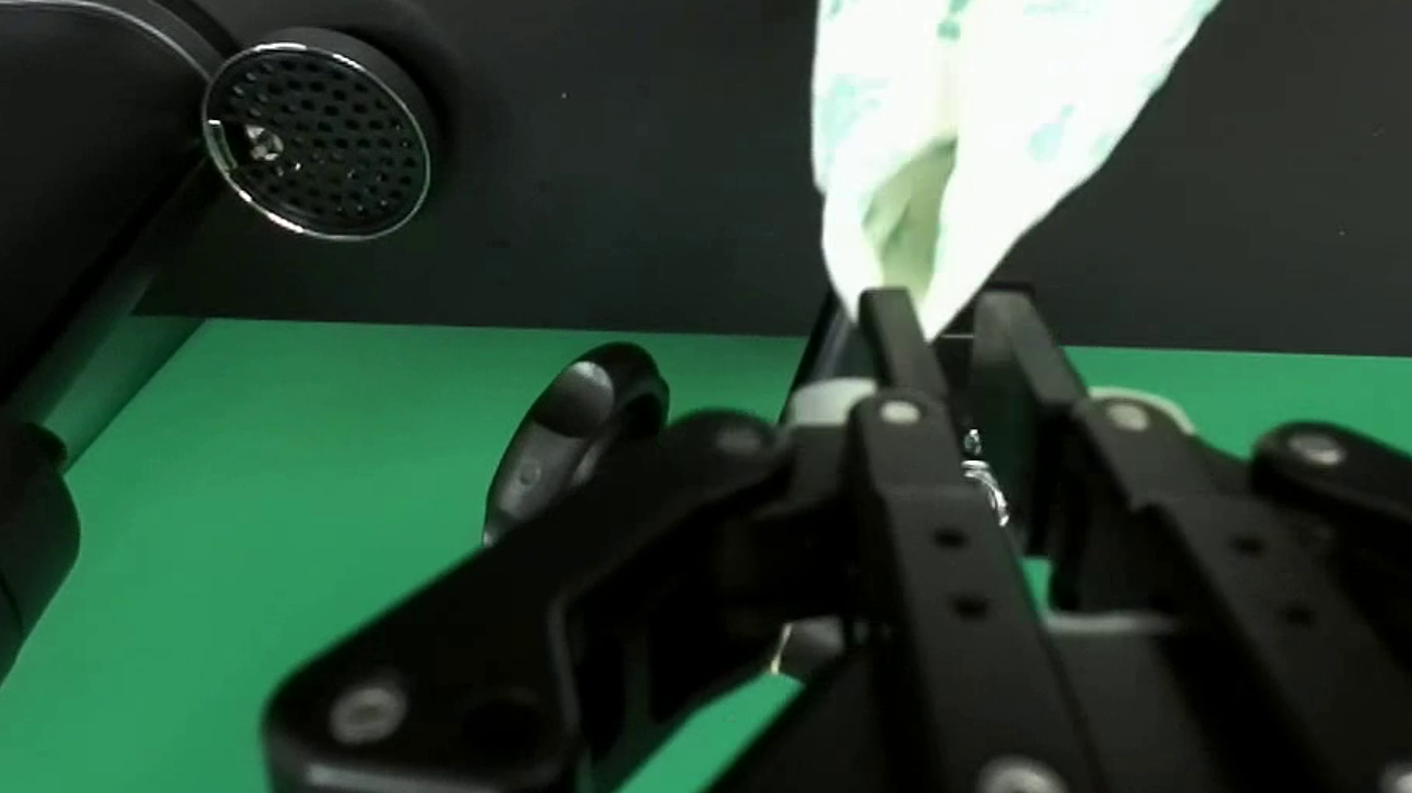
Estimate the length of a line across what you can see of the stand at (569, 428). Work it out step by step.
Physical span ≈ 5.4 cm
Edge pixels: (493, 481), (657, 368)
Apparent span = sqrt((657 - 493)^2 + (481 - 368)^2) = 199 px
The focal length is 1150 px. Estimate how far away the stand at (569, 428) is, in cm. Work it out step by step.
Depth = focal length * physical span / apparent span = 1150 * 5.4 / 199 = 31.2 cm
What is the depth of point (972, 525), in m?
0.099
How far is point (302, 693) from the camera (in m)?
0.085
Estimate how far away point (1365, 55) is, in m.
0.430
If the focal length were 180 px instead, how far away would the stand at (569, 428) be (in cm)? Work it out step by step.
Depth = focal length * physical span / apparent span = 180 * 5.4 / 199 = 4.9 cm
